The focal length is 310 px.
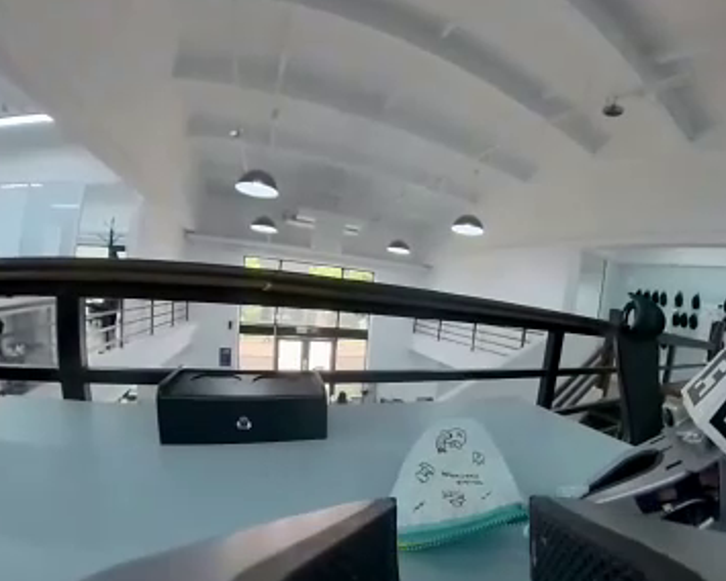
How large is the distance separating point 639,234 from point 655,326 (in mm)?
3486

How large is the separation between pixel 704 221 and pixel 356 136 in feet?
16.486

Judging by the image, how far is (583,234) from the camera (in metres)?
3.963

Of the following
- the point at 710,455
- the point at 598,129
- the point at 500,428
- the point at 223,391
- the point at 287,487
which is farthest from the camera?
the point at 598,129

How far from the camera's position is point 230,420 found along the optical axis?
0.437 metres

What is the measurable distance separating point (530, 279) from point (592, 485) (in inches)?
212.18

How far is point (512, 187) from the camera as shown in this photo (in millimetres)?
5503

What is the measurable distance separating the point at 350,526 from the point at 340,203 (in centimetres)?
686.8

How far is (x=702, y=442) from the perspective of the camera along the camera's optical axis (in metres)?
0.120

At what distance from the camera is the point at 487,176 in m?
5.390

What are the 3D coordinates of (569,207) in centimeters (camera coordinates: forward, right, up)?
(426.1, 318.0, 149.0)

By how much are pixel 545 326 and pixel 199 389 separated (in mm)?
978

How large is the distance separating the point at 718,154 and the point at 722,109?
605 mm

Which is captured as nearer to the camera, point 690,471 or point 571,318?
point 690,471

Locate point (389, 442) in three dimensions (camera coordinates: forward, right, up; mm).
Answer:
(466, 32, -243)

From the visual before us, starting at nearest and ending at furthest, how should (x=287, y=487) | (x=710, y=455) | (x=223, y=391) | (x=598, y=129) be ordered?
(x=710, y=455) < (x=287, y=487) < (x=223, y=391) < (x=598, y=129)

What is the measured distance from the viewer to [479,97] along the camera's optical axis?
3.713 m

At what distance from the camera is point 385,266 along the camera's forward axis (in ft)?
24.382

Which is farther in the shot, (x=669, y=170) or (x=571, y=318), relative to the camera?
(x=669, y=170)

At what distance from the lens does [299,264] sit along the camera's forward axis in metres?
7.079

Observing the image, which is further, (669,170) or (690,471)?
(669,170)

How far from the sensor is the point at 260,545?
0.055 m

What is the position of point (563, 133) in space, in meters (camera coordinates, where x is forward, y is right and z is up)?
(3.770, 2.694, 2.448)
